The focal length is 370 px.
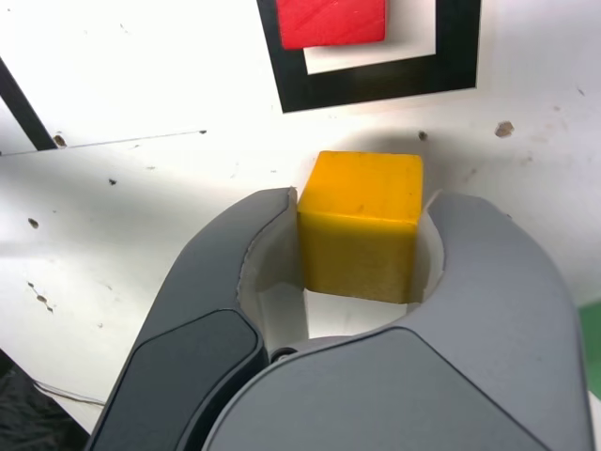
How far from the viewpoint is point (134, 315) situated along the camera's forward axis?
364mm

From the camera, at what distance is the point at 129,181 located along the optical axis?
25.9cm

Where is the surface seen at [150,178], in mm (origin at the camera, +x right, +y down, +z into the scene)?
(-102, -33, 253)

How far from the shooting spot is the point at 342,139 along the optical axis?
0.669 ft

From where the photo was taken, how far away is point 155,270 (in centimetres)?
31.2

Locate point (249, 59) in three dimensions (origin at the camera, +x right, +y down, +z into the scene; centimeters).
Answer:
(-2.5, -8.7, 19.0)

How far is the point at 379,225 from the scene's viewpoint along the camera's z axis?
0.11 metres

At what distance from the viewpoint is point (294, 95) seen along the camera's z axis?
19.6 cm

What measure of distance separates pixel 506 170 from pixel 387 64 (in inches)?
3.33

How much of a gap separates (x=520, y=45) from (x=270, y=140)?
0.425ft

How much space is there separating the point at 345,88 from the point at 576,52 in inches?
3.95

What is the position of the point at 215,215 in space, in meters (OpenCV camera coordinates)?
(-0.058, -0.007, 0.260)

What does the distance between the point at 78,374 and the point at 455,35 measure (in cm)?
56.3

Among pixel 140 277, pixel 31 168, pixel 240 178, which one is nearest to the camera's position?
pixel 240 178

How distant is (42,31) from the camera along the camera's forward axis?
0.21 m

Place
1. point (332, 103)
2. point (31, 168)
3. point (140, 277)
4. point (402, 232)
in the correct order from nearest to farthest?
point (402, 232)
point (332, 103)
point (31, 168)
point (140, 277)

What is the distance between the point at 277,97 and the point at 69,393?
56.2cm

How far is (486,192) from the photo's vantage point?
0.20 metres

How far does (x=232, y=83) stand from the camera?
0.653 feet

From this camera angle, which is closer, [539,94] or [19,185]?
[539,94]

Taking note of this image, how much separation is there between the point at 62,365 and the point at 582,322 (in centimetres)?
56.3

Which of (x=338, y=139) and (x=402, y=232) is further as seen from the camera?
(x=338, y=139)

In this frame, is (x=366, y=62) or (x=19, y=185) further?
(x=19, y=185)
